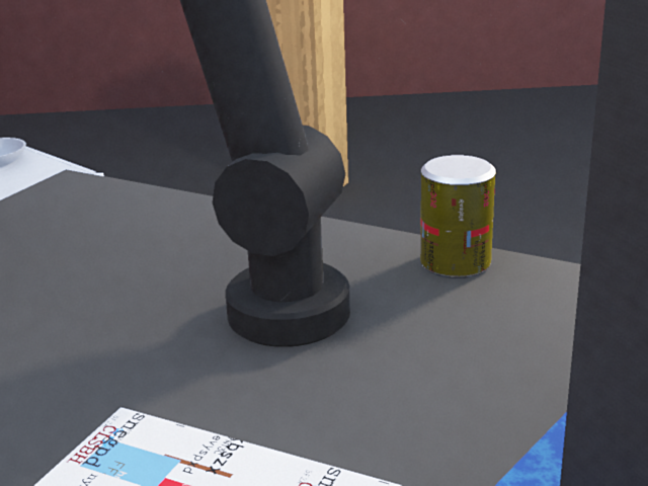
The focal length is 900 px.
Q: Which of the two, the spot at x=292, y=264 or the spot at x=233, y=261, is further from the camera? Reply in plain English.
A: When the spot at x=292, y=264 and the spot at x=233, y=261 are compared by camera distance, the farther is the spot at x=233, y=261.
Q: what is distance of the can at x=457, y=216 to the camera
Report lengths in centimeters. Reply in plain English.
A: The estimated depth of the can at x=457, y=216 from the camera is 89.3 cm.
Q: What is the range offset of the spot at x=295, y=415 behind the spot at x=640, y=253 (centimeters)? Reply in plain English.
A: From the camera, the spot at x=295, y=415 is more distant than the spot at x=640, y=253 by 25.3 cm.
